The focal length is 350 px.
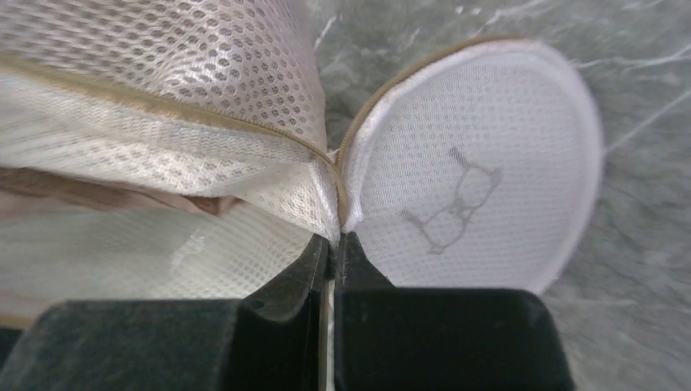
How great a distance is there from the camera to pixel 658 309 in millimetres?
206

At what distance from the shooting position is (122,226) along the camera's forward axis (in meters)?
0.26

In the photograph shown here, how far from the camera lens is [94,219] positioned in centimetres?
26.0

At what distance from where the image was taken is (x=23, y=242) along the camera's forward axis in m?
0.27

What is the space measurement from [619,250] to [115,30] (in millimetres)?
271

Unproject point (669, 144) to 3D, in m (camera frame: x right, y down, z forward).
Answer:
(0.188, -0.029, 0.207)

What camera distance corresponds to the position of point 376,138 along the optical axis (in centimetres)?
13.7

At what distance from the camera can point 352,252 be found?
0.368ft

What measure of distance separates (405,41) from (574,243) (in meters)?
0.16

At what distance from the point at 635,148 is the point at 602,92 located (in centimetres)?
3.9

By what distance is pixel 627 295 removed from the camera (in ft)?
0.68

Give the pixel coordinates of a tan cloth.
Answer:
(106, 195)

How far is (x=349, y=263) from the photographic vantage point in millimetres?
102

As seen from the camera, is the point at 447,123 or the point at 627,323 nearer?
the point at 447,123

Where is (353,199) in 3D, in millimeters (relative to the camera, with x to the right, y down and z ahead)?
(0, 2, 135)

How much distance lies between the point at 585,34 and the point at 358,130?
17.8 cm

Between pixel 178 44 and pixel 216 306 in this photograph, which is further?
pixel 178 44
